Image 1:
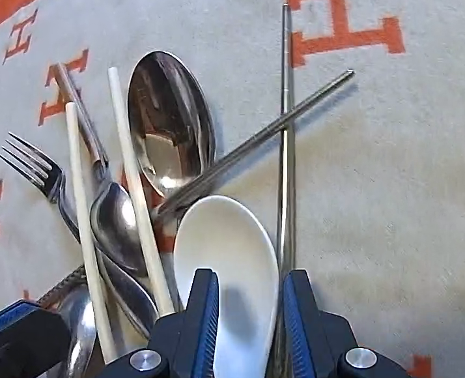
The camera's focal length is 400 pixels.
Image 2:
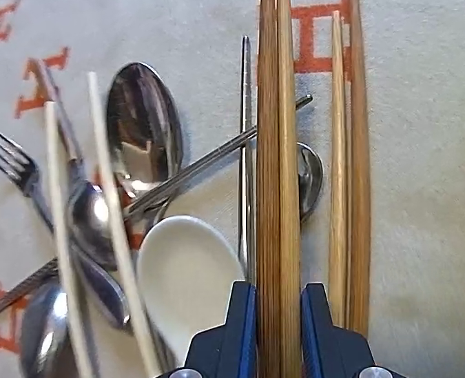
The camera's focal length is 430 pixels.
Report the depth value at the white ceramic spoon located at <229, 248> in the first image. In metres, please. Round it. Close to 0.14 metres.
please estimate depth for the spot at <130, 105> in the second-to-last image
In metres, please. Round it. Looks like 0.16 metres.
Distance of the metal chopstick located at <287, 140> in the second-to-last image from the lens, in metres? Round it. Roughly 0.15 metres from the viewpoint.
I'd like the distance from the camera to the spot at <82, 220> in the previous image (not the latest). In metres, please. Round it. I'd estimate 0.18 metres.
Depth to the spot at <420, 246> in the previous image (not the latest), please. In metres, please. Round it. It's 0.12 metres away.
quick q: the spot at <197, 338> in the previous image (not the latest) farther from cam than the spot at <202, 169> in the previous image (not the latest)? No
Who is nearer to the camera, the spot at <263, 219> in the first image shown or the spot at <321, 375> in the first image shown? The spot at <321, 375> in the first image shown is nearer.
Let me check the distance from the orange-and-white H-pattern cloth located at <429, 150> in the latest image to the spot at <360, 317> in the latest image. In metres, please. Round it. roughly 0.07 metres
